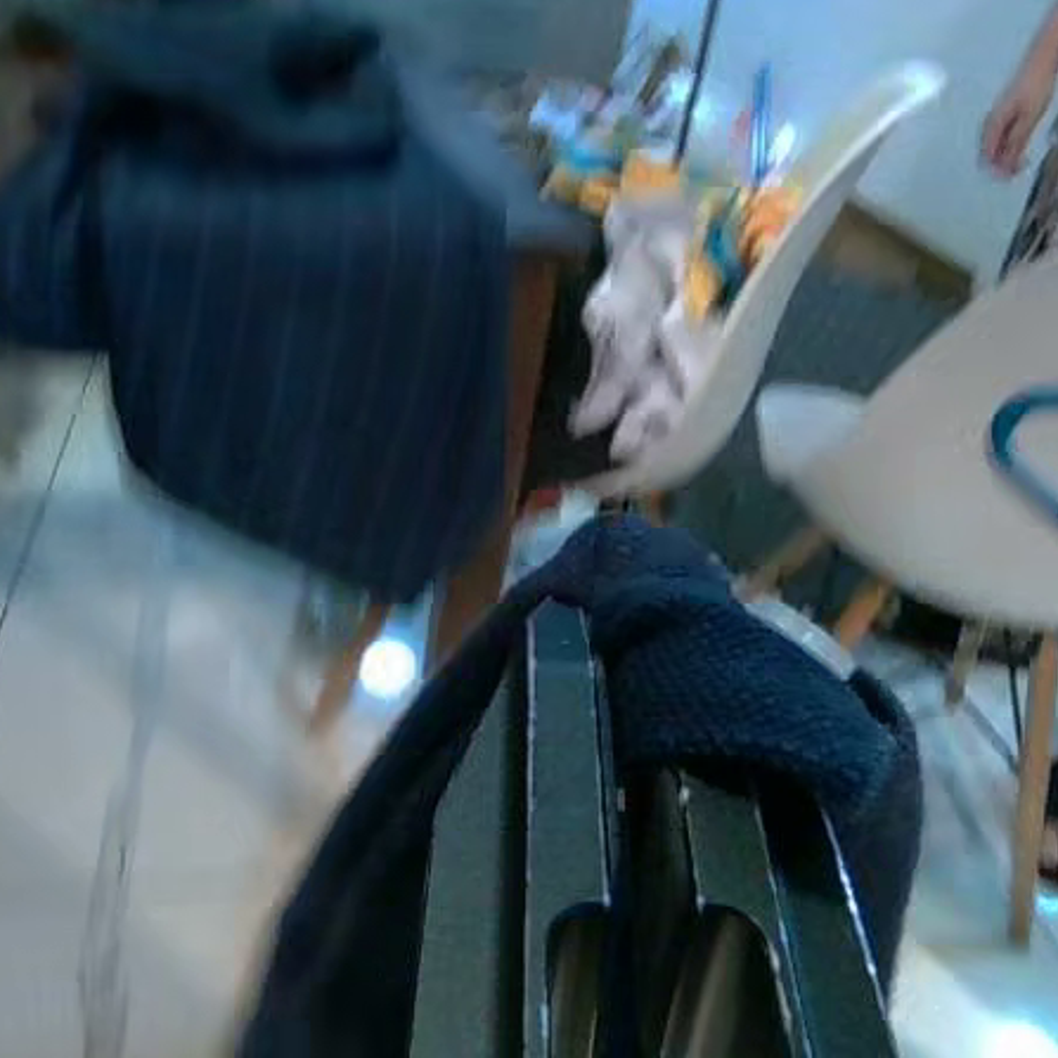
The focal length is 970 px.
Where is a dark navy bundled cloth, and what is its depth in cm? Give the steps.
Location: (235, 223)
Edges: (6, 180), (505, 360)
Apparent span = sqrt((505 - 6)^2 + (360 - 180)^2) = 530 px
Physical span: about 26.6 cm
Depth = focal length * physical span / apparent span = 970 * 26.6 / 530 = 48.7 cm
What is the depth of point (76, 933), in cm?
89.0
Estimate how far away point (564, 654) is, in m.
0.089
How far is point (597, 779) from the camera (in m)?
0.075
